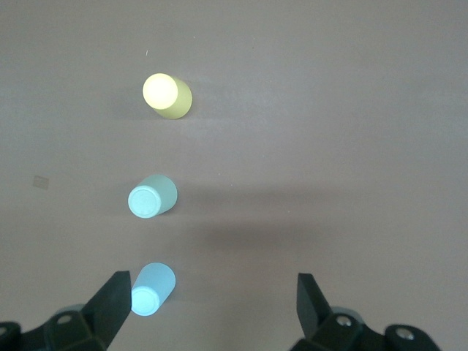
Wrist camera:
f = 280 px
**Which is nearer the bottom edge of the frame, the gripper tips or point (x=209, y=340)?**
Point (x=209, y=340) is closer to the bottom edge than the gripper tips.

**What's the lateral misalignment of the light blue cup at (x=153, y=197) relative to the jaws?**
About 121 mm to the left, I think.

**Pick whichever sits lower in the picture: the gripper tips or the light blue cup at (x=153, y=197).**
In the picture, the gripper tips appear lower than the light blue cup at (x=153, y=197).

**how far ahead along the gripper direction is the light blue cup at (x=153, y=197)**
Something like 304 mm.

